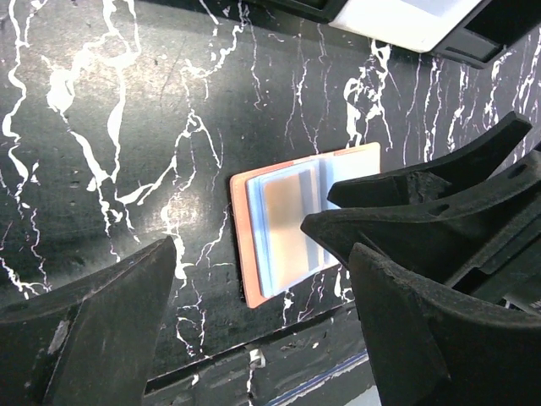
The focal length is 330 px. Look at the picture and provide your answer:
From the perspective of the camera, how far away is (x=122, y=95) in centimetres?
18.0

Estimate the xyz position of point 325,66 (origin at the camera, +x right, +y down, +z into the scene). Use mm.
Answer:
(48, -110, 261)

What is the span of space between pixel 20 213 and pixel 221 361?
17.6cm

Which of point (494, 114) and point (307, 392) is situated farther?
point (494, 114)

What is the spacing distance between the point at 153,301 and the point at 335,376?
0.955ft

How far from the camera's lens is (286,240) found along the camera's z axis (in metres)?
0.266

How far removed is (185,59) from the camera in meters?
0.196

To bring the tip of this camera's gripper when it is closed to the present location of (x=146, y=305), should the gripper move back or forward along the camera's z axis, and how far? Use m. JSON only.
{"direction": "back", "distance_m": 0.035}

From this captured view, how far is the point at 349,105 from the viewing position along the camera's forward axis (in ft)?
0.934

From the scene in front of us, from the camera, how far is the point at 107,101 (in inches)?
6.92

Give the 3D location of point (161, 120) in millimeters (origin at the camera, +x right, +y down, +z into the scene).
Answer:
(-61, -50, 195)

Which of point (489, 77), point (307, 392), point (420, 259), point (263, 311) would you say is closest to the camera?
point (420, 259)

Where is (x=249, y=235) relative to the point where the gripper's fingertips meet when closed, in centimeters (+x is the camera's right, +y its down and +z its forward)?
(-0.9, 0.3, 9.5)

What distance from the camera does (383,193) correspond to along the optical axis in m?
0.222

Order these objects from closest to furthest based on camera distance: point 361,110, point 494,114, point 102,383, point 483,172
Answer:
point 102,383 < point 483,172 < point 361,110 < point 494,114

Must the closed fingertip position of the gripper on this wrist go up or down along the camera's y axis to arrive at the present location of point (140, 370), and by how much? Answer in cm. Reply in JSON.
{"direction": "down", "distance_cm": 3.6}

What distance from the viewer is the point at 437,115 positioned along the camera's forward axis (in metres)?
0.371

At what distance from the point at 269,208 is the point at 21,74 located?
6.44 inches

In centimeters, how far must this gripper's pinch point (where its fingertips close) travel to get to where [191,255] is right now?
8.9

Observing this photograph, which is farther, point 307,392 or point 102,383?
point 307,392

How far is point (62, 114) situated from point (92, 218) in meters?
0.056

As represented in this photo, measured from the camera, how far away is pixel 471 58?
0.332 meters

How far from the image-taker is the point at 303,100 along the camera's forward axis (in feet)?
0.832

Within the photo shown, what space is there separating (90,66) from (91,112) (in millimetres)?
23

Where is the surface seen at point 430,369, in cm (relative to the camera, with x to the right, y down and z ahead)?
(3.8, 3.7, 7.5)

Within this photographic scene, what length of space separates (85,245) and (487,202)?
198 mm

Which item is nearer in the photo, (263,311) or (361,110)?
(263,311)
